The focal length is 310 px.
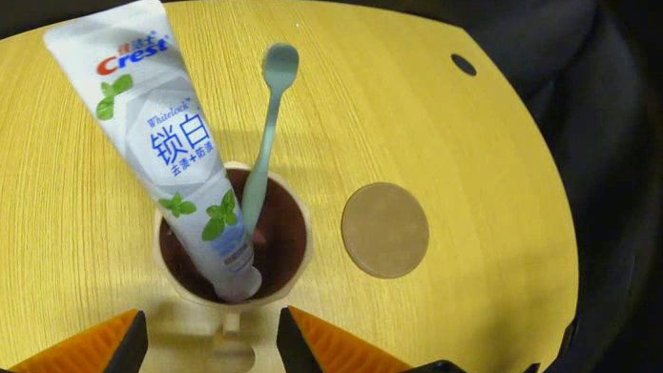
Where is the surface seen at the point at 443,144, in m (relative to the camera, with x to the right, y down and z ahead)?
(0.134, -0.053, 0.339)

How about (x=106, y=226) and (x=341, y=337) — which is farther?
(x=106, y=226)

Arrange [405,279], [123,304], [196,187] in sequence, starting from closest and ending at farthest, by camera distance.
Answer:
1. [196,187]
2. [123,304]
3. [405,279]

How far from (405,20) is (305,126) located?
1.196 ft

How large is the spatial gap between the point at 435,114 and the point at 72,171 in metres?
0.396

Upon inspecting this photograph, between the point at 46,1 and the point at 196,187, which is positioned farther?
the point at 46,1

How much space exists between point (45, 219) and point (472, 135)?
47.8cm

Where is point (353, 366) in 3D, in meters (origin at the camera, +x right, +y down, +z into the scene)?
(0.015, 0.073, 0.095)

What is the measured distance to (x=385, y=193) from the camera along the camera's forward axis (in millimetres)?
277

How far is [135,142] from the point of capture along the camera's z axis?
8.8 centimetres

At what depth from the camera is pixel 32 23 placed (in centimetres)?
21.0

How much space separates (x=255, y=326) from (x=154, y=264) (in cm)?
9.3

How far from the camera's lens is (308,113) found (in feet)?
0.940

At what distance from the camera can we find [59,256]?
0.519 ft

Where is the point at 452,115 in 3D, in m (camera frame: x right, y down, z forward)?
(0.167, -0.100, 0.372)

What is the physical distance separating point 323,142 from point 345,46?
18.1cm

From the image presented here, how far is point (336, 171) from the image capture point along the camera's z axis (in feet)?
0.883

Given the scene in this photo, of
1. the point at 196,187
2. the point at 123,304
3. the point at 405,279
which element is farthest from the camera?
the point at 405,279

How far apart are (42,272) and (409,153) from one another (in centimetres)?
36.0

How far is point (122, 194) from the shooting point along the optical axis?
7.85 inches

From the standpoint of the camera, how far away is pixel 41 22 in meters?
0.219

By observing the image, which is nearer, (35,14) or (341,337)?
(341,337)

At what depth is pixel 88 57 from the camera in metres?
0.066
